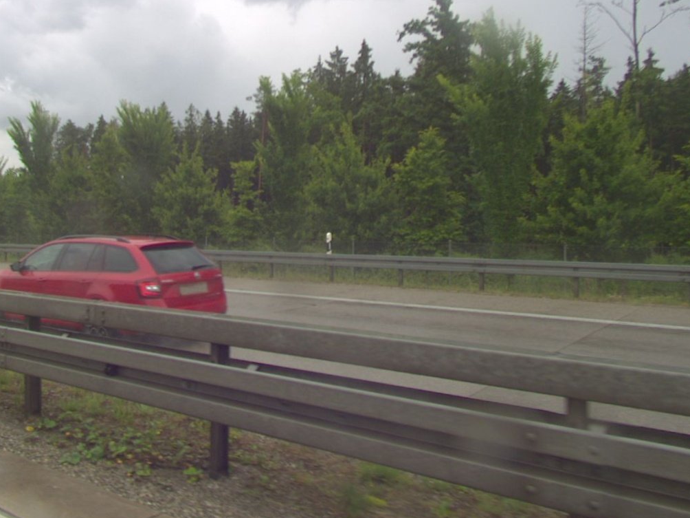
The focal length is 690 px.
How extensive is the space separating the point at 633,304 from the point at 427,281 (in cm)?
2698

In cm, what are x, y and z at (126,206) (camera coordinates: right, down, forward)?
(-877, -204, 2665)

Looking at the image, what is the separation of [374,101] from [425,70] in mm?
4782

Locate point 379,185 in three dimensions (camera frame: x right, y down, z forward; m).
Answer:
(1.01, -2.26, 21.84)

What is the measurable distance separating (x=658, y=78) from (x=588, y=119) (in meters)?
17.2

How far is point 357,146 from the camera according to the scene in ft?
71.1

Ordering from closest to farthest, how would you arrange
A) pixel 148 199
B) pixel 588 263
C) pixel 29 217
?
pixel 588 263
pixel 148 199
pixel 29 217

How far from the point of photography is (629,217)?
17.6m

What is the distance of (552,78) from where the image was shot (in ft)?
60.9

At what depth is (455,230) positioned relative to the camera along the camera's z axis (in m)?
20.3

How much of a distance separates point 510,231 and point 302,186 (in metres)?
7.16

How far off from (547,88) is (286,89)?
8.60m

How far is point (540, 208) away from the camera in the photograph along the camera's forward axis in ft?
63.3

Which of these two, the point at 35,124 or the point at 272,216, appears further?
the point at 35,124

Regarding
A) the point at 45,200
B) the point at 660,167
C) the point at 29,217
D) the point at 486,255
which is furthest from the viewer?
the point at 29,217

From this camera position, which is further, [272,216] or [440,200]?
[272,216]

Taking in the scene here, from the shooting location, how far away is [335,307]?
6893mm

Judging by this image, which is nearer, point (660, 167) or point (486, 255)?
point (660, 167)

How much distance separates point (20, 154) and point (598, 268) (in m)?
26.1

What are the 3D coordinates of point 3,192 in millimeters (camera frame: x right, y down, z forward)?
(-17416, -3201, 32661)

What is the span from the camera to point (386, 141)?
169 ft

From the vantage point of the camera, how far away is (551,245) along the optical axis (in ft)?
63.6

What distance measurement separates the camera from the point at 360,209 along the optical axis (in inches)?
821
